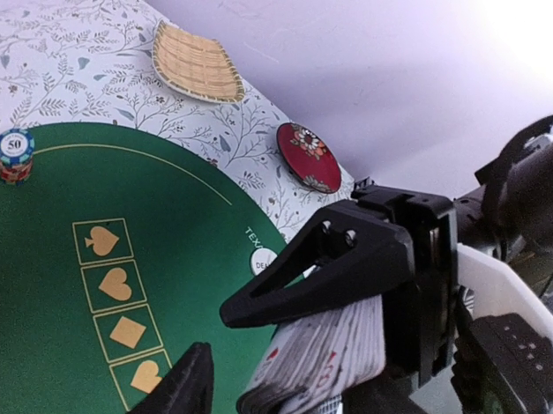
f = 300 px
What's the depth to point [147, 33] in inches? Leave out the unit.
18
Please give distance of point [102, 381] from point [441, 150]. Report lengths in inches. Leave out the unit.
28
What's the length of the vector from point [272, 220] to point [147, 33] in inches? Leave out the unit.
16
